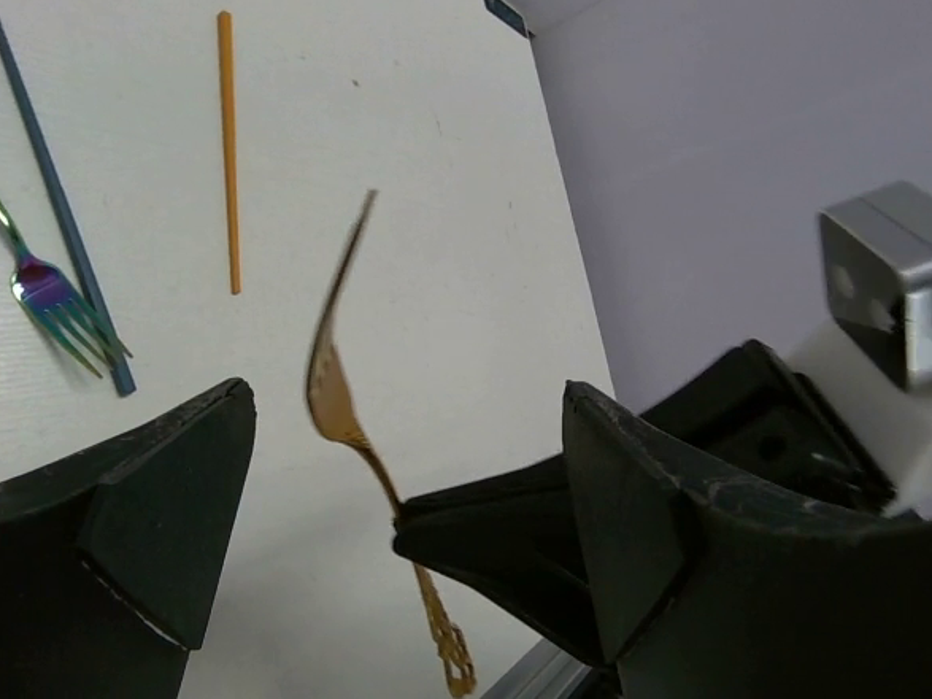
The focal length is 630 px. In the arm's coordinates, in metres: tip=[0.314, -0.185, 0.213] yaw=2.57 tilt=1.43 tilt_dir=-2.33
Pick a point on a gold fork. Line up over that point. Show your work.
Gold fork: at (335, 420)
Spot straight below the gripper: (321, 415)
Gap right in the image ≈ 0.006 m
Gap up in the image ≈ 0.000 m
Image right, in the arm's axes = (cos(yaw), sin(yaw)) = (cos(2.57), sin(2.57)) = (-0.841, 0.541)
Image up, in the arm's axes = (-sin(yaw), cos(yaw)) = (-0.541, -0.841)
Move = gap right × image right + gap up × image up = 0.006 × (-0.841, 0.541) + 0.000 × (-0.541, -0.841) = (-0.005, 0.003) m
New position = tip + move = (0.314, -0.185) + (-0.005, 0.003) = (0.309, -0.182) m
Distance to move = √((-0.005)² + 0.003²) = 0.006 m
Lined up already (within 0.02 m)? 0.006 < 0.02, so yes
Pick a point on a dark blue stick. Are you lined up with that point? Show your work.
Dark blue stick: at (75, 245)
Spot straight below the gripper: (321, 415)
Gap right in the image ≈ -0.016 m
Gap up in the image ≈ 0.110 m
Image right, in the arm's axes = (cos(yaw), sin(yaw)) = (cos(2.57), sin(2.57)) = (-0.841, 0.541)
Image up, in the arm's axes = (-sin(yaw), cos(yaw)) = (-0.541, -0.841)
Move = gap right × image right + gap up × image up = -0.016 × (-0.841, 0.541) + 0.110 × (-0.541, -0.841) = (-0.046, -0.101) m
New position = tip + move = (0.314, -0.185) + (-0.046, -0.101) = (0.268, -0.286) m
Distance to move = √((-0.046)² + (-0.101)²) = 0.111 m
Lined up (within 0.02 m)? 0.111 ≥ 0.02, so no
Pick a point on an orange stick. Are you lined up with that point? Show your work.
Orange stick: at (226, 56)
Spot straight below the gripper: (321, 415)
Gap right in the image ≈ 0.034 m (measured in the arm's xy plane; from this camera angle, the point appears left of the landing spot)
Gap up in the image ≈ 0.275 m
Image right, in the arm's axes = (cos(yaw), sin(yaw)) = (cos(2.57), sin(2.57)) = (-0.841, 0.541)
Image up, in the arm's axes = (-sin(yaw), cos(yaw)) = (-0.541, -0.841)
Move = gap right × image right + gap up × image up = 0.034 × (-0.841, 0.541) + 0.275 × (-0.541, -0.841) = (-0.177, -0.213) m
New position = tip + move = (0.314, -0.185) + (-0.177, -0.213) = (0.137, -0.398) m
Distance to move = √((-0.177)² + (-0.213)²) = 0.277 m
Lined up (within 0.02 m)? 0.277 ≥ 0.02, so no
